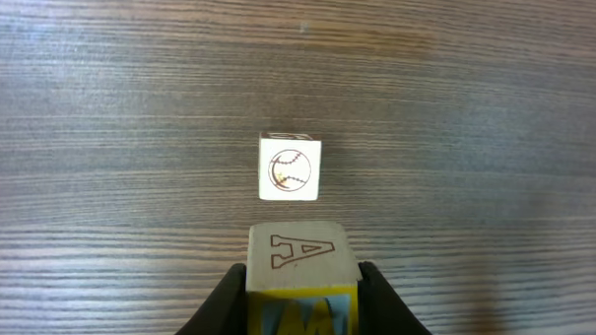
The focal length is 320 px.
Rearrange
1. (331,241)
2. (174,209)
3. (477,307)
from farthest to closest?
(477,307) → (174,209) → (331,241)

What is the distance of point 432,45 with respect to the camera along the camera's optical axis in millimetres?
210

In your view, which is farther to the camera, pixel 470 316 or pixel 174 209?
pixel 470 316

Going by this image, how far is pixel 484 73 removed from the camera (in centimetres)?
21.9

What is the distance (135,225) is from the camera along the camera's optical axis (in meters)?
0.211

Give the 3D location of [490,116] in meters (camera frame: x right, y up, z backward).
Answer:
(0.139, 0.037, -0.226)

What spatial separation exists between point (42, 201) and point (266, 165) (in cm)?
15.3

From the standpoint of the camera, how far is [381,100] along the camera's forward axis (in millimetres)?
214

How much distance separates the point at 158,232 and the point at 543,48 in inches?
11.65

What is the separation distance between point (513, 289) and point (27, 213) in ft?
1.196

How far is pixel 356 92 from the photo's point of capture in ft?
0.690

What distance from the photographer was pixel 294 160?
0.153m

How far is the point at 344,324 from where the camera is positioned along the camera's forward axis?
0.260 feet

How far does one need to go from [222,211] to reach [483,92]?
20.0 cm

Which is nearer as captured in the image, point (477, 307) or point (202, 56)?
point (202, 56)

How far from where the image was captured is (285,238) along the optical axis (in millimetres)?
99

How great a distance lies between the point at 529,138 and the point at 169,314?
294mm

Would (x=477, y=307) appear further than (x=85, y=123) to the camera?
Yes

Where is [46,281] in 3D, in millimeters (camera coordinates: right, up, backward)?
(-165, -75, -212)

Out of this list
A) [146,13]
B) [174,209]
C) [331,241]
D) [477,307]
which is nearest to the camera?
[331,241]

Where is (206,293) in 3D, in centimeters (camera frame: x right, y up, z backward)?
(-6.5, -8.9, -22.8)

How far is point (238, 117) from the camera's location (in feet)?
0.671

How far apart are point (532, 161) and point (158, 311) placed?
0.299 metres
